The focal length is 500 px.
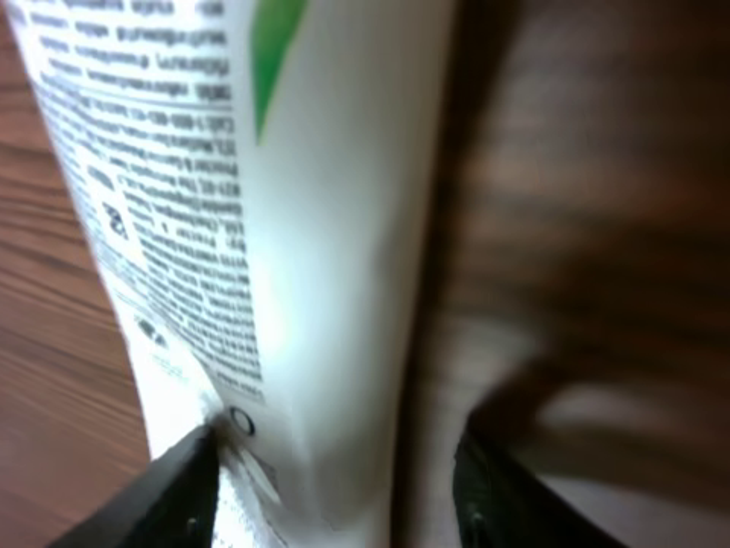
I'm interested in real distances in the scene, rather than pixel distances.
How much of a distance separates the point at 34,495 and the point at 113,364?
0.125 meters

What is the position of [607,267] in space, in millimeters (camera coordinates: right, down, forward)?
(36, -1, 74)

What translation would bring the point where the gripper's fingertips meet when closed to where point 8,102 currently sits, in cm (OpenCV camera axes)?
(-8.1, -7.6, 1.9)

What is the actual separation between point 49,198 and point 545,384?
12.4 centimetres

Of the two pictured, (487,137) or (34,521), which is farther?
(34,521)

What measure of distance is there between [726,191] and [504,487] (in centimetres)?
4.8

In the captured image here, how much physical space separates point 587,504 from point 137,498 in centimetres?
7.8

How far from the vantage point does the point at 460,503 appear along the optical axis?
0.301 ft

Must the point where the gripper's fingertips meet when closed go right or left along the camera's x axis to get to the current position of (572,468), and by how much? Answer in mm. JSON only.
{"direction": "right", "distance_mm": 43}

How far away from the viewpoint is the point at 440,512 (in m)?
0.109

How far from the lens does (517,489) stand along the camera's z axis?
0.068m

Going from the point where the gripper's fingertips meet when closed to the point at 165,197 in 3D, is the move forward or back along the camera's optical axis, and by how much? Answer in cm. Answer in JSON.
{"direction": "back", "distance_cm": 3.2}

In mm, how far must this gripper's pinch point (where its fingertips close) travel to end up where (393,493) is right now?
27

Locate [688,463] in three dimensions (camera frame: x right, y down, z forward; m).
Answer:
(0.052, 0.030, 0.081)

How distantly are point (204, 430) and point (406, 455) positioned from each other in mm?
44

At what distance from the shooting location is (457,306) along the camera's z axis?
8.7 centimetres

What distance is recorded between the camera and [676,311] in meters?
0.073

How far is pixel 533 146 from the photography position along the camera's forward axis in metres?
0.072

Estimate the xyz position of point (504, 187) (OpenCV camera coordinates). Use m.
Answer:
(0.021, -0.013, 0.076)

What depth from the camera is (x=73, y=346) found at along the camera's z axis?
0.146 meters

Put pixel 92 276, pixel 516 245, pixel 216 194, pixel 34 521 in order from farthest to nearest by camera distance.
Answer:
pixel 34 521 → pixel 92 276 → pixel 516 245 → pixel 216 194

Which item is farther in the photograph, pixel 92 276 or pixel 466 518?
pixel 92 276

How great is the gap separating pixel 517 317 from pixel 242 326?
4.5 centimetres

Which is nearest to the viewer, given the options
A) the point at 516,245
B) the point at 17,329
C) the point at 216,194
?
the point at 216,194

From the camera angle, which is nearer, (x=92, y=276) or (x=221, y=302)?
(x=221, y=302)

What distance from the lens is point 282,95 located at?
0.161 ft

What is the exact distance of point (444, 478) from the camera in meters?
0.104
